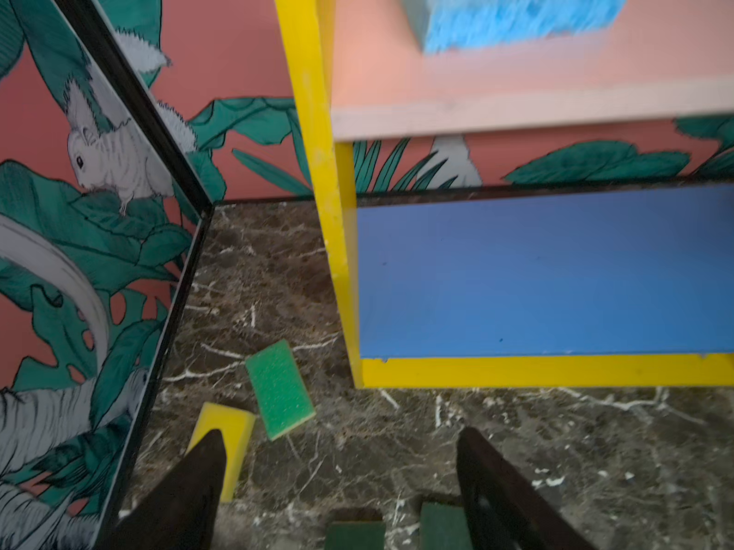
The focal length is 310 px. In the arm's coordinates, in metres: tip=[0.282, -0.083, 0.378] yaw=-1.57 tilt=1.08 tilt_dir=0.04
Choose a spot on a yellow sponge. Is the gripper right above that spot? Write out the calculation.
Yellow sponge: pixel (222, 418)
Spot straight below the gripper: (359, 488)
Gap right in the image ≈ -0.183 m
Gap up in the image ≈ 0.077 m
Image right, in the arm's axes = (cos(yaw), sin(yaw)) = (cos(-1.57), sin(-1.57)) = (0.001, -1.000)
Image up, in the arm's axes = (-sin(yaw), cos(yaw)) = (1.000, 0.001)
Move = gap right * image right + gap up * image up = -0.183 * (0.001, -1.000) + 0.077 * (1.000, 0.001) = (0.077, 0.183) m
Target = tip + move = (0.282, -0.083) + (0.077, 0.183) = (0.359, 0.100) m
Length of the move = sqrt(0.077^2 + 0.183^2) = 0.199 m
Lined up (within 0.02 m)? 0.199 >= 0.02, so no
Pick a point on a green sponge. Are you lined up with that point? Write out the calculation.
Green sponge: pixel (281, 393)
Spot straight below the gripper: (359, 488)
Gap right in the image ≈ -0.106 m
Gap up in the image ≈ 0.108 m
Image right, in the arm's axes = (cos(yaw), sin(yaw)) = (cos(-1.57), sin(-1.57)) = (0.001, -1.000)
Image up, in the arm's axes = (-sin(yaw), cos(yaw)) = (1.000, 0.001)
Move = gap right * image right + gap up * image up = -0.106 * (0.001, -1.000) + 0.108 * (1.000, 0.001) = (0.108, 0.106) m
Target = tip + move = (0.282, -0.083) + (0.108, 0.106) = (0.390, 0.023) m
Length of the move = sqrt(0.108^2 + 0.106^2) = 0.151 m
Lined up (within 0.02 m)? 0.151 >= 0.02, so no
